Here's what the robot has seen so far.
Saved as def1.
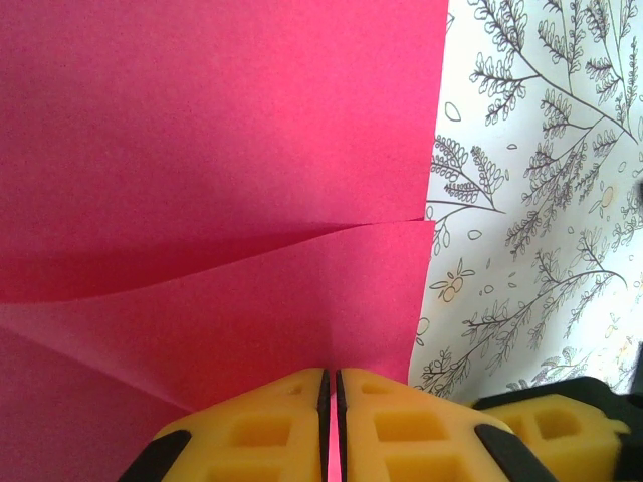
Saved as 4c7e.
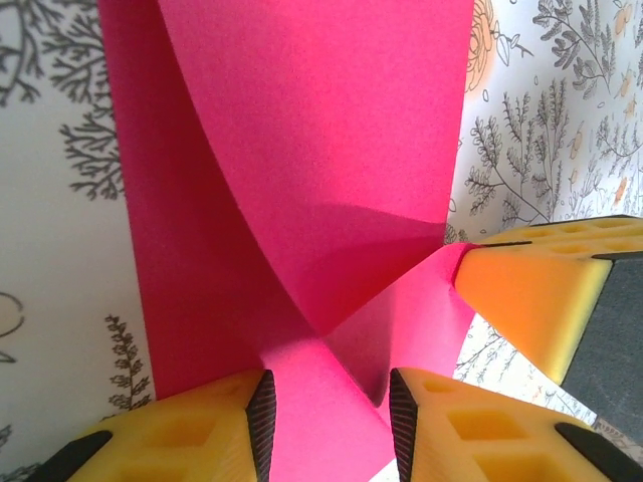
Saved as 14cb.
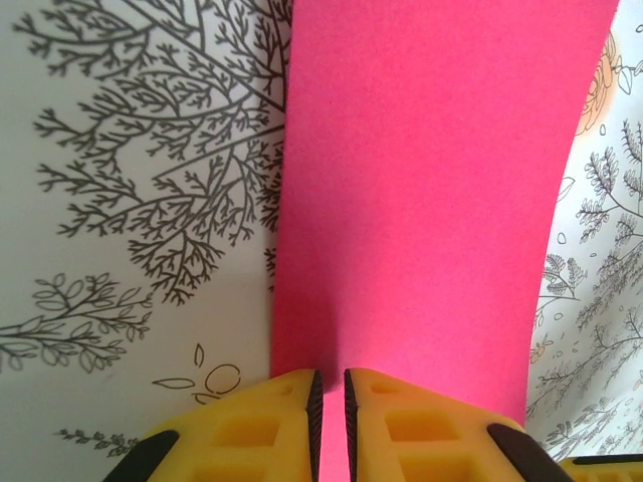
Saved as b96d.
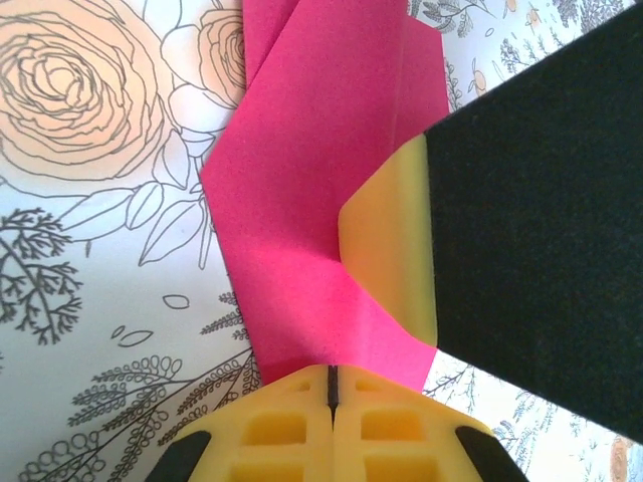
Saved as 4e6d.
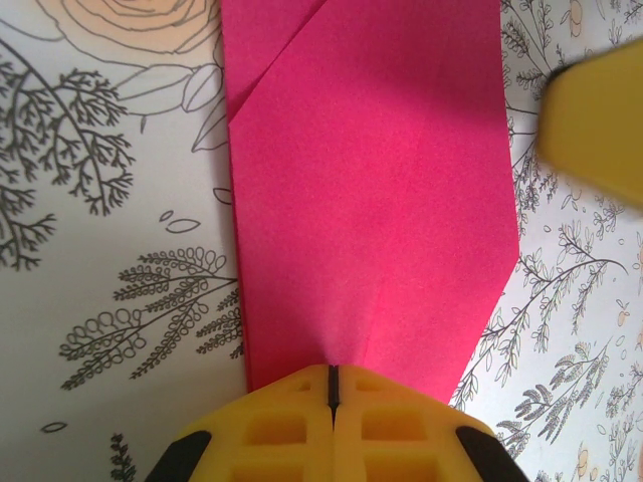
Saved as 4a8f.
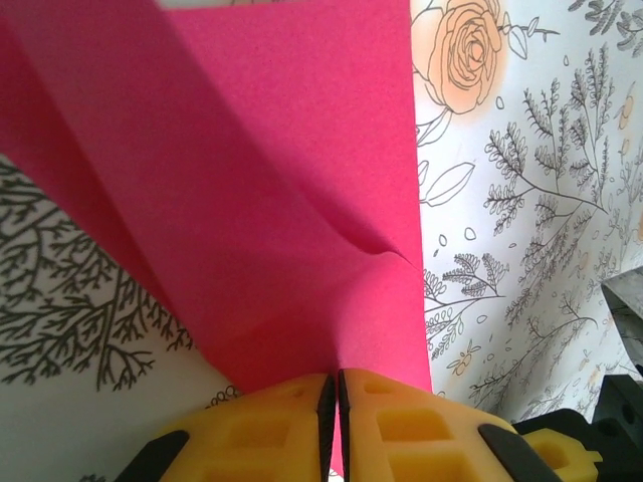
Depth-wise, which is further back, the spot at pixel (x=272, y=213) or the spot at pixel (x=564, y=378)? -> The spot at pixel (x=564, y=378)
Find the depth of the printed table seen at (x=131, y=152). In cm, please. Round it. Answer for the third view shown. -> 6 centimeters
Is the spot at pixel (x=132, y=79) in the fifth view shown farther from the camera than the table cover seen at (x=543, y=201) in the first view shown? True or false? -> False
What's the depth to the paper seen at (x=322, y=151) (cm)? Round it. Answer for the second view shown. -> 9 centimeters
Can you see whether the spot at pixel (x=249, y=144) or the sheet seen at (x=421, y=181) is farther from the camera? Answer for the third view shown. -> The sheet seen at (x=421, y=181)
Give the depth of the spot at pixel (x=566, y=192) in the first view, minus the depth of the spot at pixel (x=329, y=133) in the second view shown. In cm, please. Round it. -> 5 centimeters
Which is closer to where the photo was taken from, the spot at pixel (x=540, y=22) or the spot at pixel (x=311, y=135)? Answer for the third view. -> The spot at pixel (x=311, y=135)
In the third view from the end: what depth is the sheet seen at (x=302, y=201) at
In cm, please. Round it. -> 10 centimeters
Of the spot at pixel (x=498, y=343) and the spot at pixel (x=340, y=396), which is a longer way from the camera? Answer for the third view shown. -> The spot at pixel (x=498, y=343)
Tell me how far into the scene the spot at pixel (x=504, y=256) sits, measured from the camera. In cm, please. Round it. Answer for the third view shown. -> 12 centimeters
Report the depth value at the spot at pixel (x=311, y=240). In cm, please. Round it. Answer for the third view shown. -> 8 centimeters
